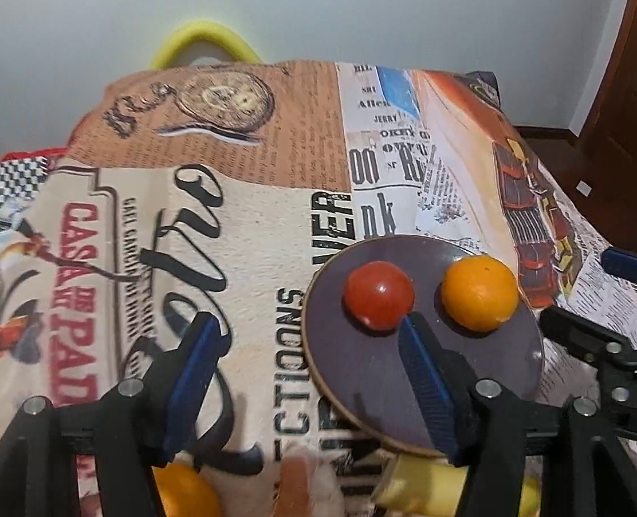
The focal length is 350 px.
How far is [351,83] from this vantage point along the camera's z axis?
0.472 m

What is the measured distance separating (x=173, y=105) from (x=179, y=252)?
8.19 inches

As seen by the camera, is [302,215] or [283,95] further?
[283,95]

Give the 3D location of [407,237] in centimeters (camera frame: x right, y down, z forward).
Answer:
(8.0, -1.8, 31.0)

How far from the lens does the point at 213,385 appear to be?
0.219m

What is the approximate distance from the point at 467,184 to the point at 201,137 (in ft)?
0.968

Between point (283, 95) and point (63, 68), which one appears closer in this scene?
point (283, 95)

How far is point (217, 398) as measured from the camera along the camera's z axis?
8.36 inches

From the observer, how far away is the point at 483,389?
0.242 feet

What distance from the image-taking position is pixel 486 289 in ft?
0.785

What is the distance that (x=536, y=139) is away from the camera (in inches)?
67.01

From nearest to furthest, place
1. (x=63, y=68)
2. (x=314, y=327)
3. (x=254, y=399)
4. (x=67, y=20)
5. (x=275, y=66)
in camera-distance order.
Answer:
(x=254, y=399) < (x=314, y=327) < (x=275, y=66) < (x=67, y=20) < (x=63, y=68)

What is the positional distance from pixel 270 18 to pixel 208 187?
97.5 centimetres

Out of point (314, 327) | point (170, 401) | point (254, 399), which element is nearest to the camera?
point (170, 401)

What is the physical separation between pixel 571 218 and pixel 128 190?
0.522m

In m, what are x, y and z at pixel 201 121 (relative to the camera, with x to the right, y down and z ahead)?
(-0.131, -0.153, 0.358)

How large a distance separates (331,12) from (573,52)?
1.395 metres

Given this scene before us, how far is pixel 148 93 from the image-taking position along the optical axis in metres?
0.369

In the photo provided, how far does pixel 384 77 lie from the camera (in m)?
0.473

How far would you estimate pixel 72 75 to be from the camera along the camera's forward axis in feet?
2.872

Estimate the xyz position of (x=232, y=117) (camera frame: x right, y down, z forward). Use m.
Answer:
(-0.102, -0.167, 0.388)

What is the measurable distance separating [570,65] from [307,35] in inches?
58.88

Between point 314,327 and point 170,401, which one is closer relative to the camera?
point 170,401
